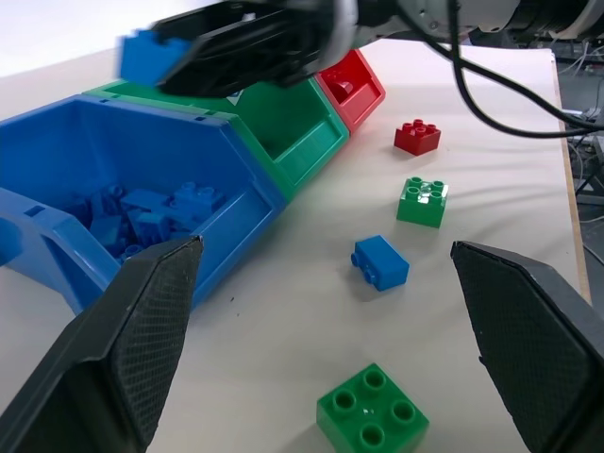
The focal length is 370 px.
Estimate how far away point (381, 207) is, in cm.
29.6
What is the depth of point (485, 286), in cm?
8.6
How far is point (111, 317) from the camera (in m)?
0.062
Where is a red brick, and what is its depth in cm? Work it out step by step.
Pixel: (416, 137)
Edge pixels: (397, 129), (438, 146)
Size in pixels = sqrt((438 - 397)^2 + (146 - 129)^2) = 44 px
Physical size: about 4.4 cm
Distance = focal length * physical size / size in pixels = 370 * 4.4 / 44 = 37.0 cm
